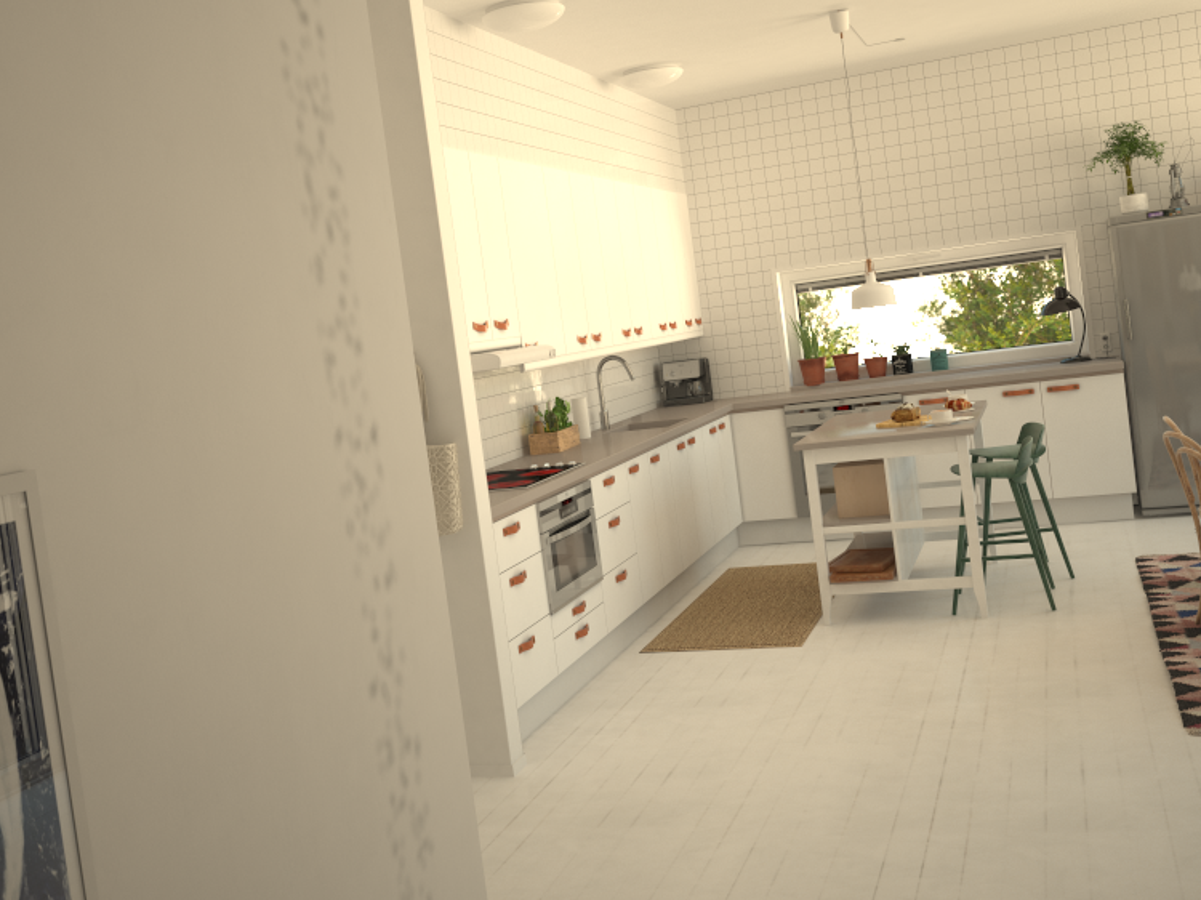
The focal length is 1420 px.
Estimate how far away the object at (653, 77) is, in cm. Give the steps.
Opposite edges: (616, 81), (683, 69)
Real size ≈ 37.8 cm
Size in the image = sqrt((683 - 616)^2 + (81 - 69)^2) = 68 px
Depth = focal length * real size / size in the image = 1420 * 37.8 / 68 = 789.4 cm
